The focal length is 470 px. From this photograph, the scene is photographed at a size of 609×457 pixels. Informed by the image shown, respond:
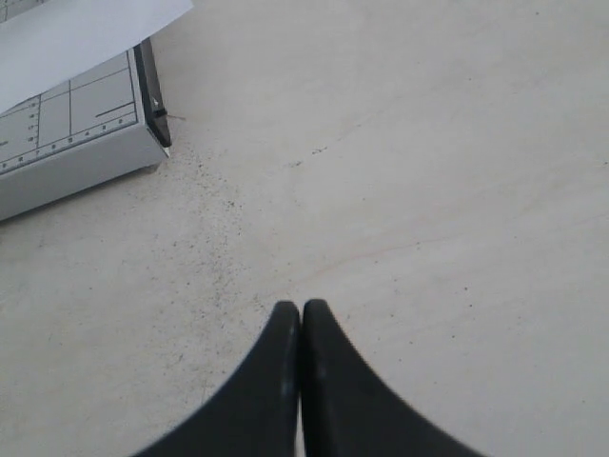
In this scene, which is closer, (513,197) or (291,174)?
(513,197)

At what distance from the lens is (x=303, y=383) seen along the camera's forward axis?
0.100 m

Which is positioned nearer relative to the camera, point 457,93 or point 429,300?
point 429,300

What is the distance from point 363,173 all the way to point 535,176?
85mm

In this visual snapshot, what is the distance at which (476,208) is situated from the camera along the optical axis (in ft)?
0.755

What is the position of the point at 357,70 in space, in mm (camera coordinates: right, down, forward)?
(34, -87, 298)

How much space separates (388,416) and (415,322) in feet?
0.476

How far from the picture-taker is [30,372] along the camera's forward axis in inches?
9.31

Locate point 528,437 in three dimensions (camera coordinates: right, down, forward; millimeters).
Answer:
(84, 85, 177)

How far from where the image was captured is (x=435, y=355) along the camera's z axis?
19.9 cm

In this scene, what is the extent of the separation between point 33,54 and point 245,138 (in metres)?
0.161

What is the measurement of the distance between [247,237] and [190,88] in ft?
0.434

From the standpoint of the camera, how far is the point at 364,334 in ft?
0.688

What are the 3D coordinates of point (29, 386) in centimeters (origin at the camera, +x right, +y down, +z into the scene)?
(-13.4, 8.7, 23.3)

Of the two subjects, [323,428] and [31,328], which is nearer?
[323,428]

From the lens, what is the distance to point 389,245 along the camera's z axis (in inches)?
9.05

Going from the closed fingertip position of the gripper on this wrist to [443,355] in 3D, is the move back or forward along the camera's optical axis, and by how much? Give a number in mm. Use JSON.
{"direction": "forward", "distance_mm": 78}

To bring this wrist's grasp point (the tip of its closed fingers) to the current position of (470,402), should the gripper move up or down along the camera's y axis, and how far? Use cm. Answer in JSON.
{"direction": "down", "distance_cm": 4.5}

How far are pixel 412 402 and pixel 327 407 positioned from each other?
0.135 m

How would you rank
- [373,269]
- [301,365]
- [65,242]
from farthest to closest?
[65,242]
[373,269]
[301,365]

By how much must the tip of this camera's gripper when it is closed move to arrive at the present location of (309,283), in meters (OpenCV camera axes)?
(0.004, 0.004, 0.108)

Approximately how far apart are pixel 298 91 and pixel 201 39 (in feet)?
0.335

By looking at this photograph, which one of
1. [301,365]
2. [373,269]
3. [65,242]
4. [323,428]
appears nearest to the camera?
[323,428]

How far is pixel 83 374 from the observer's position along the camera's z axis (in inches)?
9.04

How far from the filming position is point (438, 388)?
7.56 inches

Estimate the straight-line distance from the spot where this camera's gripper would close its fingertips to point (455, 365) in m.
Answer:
0.104

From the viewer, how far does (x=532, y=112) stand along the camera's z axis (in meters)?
0.252
